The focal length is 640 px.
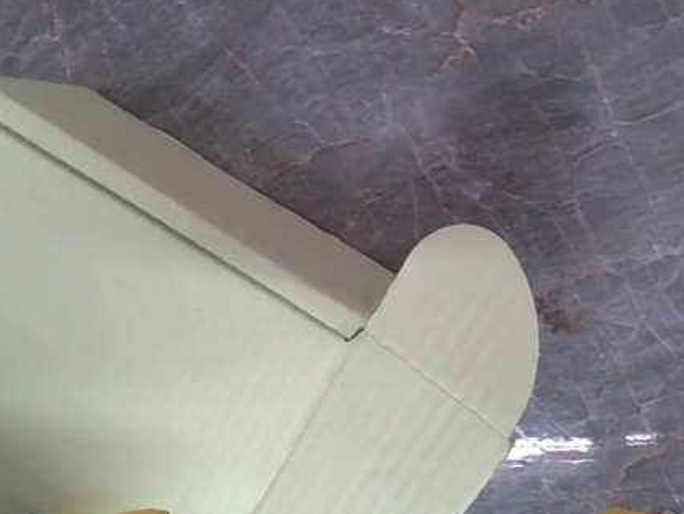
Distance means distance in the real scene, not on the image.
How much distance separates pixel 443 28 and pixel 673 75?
0.054 meters

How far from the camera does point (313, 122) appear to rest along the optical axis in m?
0.166

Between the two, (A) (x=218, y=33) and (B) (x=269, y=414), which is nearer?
(B) (x=269, y=414)

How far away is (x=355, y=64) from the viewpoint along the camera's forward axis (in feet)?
0.525

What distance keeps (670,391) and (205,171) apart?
0.133 meters

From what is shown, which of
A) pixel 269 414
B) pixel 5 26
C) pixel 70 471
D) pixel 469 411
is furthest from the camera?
pixel 5 26

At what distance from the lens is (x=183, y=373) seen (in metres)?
0.145

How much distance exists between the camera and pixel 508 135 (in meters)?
0.154

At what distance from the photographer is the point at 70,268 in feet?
0.485

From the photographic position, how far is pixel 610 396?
16.1 cm

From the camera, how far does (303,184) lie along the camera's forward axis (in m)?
0.171

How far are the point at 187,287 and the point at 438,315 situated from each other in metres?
0.056

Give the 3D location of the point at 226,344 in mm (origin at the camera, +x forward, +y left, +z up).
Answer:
(140, 25, -19)

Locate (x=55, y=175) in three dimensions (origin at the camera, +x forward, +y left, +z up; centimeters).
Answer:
(14.3, 6.2, 1.8)

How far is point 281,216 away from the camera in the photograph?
0.166m

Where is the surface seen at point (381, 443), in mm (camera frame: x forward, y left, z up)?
(125, -8, -38)

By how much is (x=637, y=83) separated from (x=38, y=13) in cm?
15.6

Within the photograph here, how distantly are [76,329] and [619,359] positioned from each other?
0.442 ft

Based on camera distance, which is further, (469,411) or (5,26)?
(5,26)

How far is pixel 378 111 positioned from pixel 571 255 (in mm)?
60

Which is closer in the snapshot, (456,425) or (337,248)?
(456,425)

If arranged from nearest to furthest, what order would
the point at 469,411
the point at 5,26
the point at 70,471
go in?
the point at 469,411, the point at 70,471, the point at 5,26

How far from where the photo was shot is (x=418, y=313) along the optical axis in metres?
0.122
